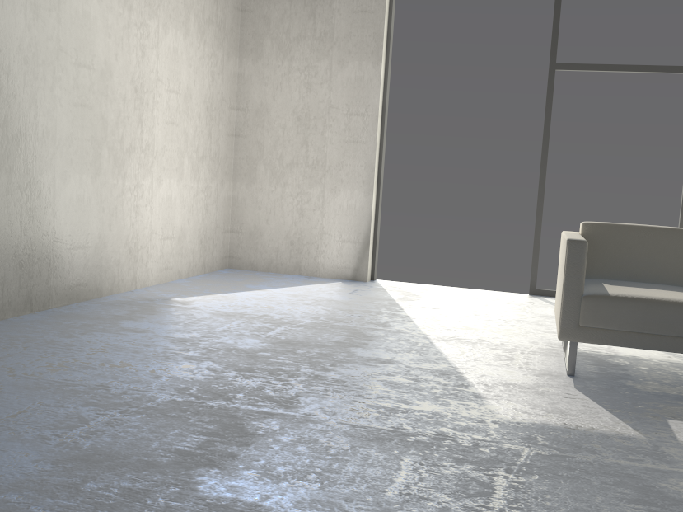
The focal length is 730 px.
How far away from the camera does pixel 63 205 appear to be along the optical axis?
3.95 meters

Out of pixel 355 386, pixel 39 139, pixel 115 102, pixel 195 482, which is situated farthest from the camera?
pixel 115 102

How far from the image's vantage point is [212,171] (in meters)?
5.66

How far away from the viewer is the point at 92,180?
13.7 feet

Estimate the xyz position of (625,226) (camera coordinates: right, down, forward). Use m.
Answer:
(1.41, -0.15, 3.59)

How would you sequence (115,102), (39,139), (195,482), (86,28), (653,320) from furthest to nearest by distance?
(115,102) > (86,28) > (39,139) > (653,320) > (195,482)

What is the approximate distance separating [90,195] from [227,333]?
1.27 metres

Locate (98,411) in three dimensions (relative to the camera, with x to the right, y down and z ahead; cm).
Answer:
(-77, 49, 232)

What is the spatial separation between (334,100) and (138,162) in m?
1.78

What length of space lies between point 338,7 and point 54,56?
257cm

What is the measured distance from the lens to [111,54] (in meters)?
4.25

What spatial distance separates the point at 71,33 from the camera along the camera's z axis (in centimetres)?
388

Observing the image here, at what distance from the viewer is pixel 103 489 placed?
1762 millimetres

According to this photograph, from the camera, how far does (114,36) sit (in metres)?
4.26

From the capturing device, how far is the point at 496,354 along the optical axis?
11.4 ft

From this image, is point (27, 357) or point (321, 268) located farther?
point (321, 268)

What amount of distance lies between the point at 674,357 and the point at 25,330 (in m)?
3.15

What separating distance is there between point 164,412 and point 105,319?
5.04 ft

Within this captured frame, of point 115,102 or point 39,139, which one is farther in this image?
point 115,102

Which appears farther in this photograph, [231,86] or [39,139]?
[231,86]

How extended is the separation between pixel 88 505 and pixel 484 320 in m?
3.09

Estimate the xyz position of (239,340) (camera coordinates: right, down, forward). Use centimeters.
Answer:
(-48, 40, 345)

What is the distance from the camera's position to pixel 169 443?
2.09 m
